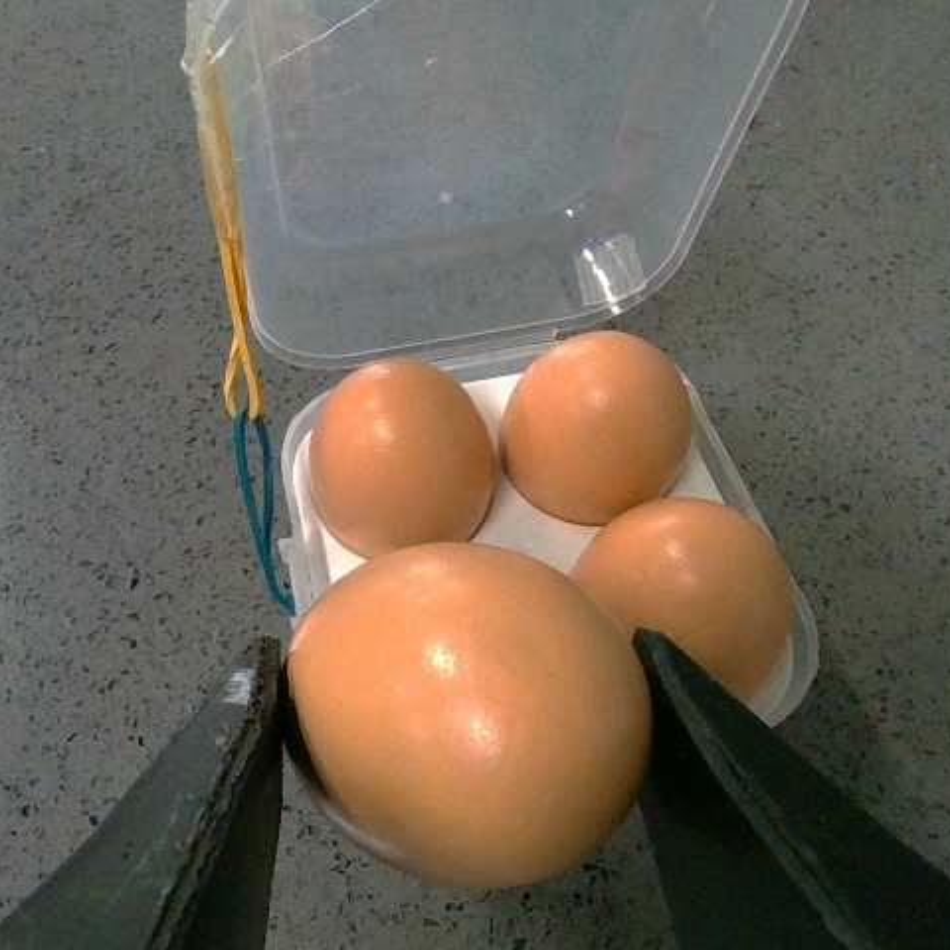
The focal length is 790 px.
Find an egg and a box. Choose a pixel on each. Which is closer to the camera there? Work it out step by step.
Egg: at (472, 715), depth ~ 8.1 cm
Box: at (800, 664), depth ~ 15.0 cm
Depths: 8.1 < 15.0
Closer: egg
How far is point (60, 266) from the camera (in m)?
0.27
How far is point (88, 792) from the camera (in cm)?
17.8
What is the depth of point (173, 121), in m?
0.32
